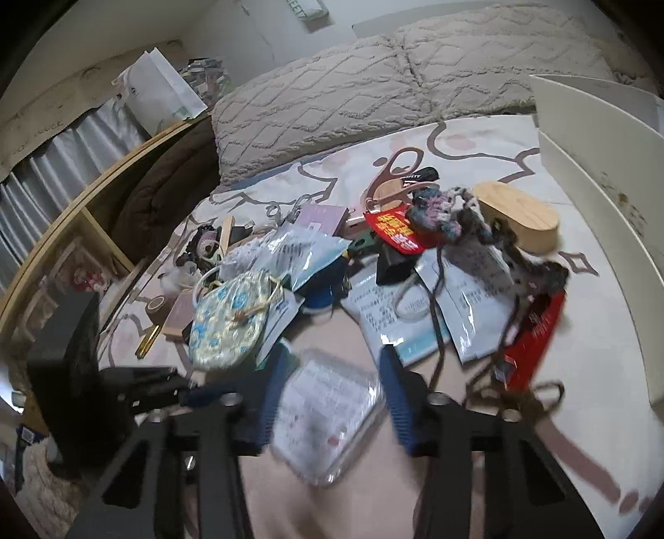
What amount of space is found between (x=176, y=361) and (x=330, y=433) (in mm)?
215

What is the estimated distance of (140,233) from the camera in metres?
0.522

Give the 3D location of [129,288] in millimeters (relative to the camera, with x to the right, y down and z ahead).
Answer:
(-559, 7, 535)

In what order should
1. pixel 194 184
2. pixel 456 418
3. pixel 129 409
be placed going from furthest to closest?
pixel 194 184, pixel 129 409, pixel 456 418

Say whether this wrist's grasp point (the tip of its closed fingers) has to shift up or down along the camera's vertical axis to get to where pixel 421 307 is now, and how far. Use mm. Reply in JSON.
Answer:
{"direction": "up", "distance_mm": 23}

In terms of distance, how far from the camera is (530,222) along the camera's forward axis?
5.67 inches

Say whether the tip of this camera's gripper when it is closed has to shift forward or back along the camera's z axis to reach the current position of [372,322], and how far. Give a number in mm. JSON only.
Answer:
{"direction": "forward", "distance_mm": 36}

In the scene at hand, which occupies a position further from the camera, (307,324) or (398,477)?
(307,324)

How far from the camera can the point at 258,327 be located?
19.9cm

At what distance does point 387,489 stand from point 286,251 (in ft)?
0.686

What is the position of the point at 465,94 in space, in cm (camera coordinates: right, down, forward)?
(31.1, -45.6, 42.3)

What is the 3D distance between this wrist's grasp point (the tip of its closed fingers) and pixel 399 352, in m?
0.041

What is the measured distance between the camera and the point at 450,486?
4.2 centimetres

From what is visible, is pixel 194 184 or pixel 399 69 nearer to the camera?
pixel 399 69

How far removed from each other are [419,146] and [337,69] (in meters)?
0.434

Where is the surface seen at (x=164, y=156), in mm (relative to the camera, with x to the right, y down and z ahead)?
(-511, -389, 574)

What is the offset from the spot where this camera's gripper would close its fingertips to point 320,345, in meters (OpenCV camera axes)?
(-0.011, 0.007, 0.055)

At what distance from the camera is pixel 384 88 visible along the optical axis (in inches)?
19.43

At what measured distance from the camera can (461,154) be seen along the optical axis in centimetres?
28.6

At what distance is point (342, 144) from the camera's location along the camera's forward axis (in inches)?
22.62

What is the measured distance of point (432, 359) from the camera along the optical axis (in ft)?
0.454

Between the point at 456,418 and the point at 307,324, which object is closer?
the point at 456,418

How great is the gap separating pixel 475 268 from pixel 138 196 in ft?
2.447

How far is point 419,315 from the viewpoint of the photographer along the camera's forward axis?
155 millimetres

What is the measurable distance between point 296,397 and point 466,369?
0.109m

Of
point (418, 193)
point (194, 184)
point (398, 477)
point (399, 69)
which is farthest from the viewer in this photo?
point (194, 184)

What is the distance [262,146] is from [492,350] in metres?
0.728
